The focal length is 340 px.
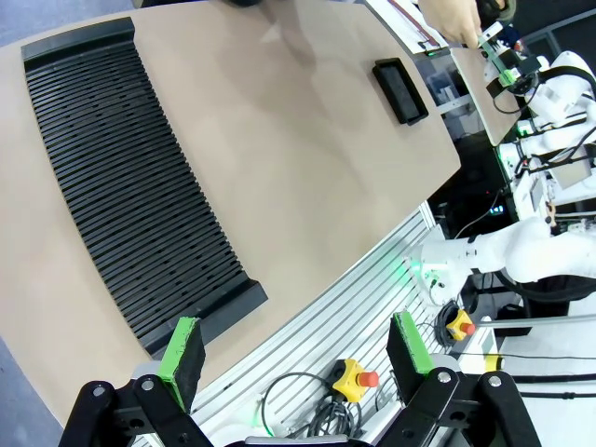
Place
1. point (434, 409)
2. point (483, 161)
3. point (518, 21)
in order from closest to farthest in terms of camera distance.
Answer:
point (434, 409) → point (483, 161) → point (518, 21)

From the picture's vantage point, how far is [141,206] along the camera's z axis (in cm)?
40.8

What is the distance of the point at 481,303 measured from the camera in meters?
2.755

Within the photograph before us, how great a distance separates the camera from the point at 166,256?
16.40 inches

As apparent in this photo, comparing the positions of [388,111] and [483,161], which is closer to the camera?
[388,111]

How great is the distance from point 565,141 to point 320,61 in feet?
5.165

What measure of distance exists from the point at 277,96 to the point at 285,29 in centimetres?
19.2

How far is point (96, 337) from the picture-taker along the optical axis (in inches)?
13.97

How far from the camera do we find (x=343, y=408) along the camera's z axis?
27.84 inches

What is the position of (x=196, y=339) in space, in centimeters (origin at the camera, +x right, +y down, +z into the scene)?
(-4.2, 4.6, 13.2)

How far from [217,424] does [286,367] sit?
7.69 inches

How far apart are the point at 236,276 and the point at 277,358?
302mm

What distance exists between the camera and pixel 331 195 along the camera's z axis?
25.12 inches

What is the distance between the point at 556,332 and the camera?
7.653 feet

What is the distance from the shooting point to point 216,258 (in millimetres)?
457

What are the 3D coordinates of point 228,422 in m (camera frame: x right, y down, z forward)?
(-0.136, 0.381, 0.580)

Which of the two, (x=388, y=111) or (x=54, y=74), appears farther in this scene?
(x=388, y=111)

